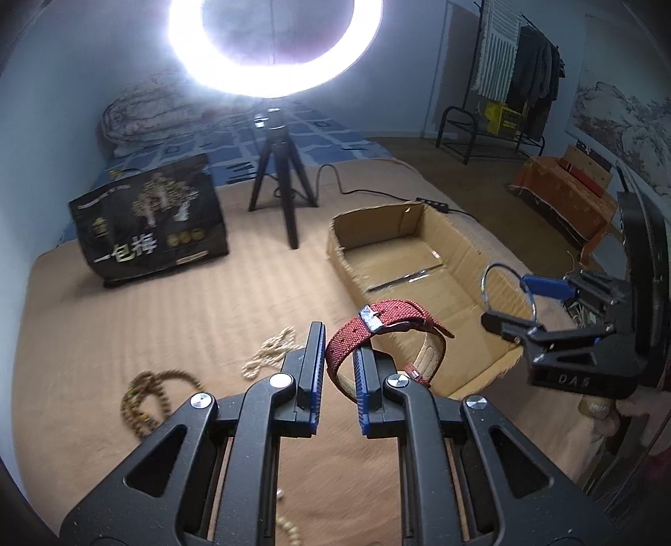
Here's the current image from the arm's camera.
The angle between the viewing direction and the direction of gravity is 43°.
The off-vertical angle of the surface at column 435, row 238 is 8°.
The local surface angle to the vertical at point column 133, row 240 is 18°.
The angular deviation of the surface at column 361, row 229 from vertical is 7°.
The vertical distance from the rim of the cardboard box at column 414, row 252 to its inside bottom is 5.8 cm.
